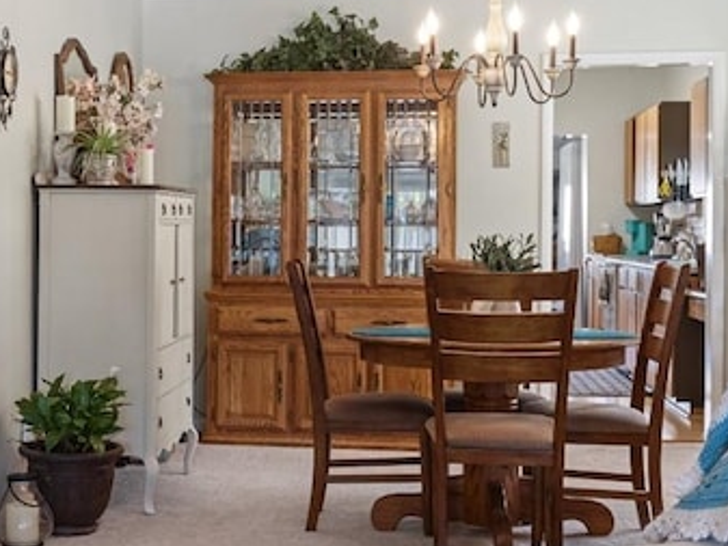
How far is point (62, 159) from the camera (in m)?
5.375
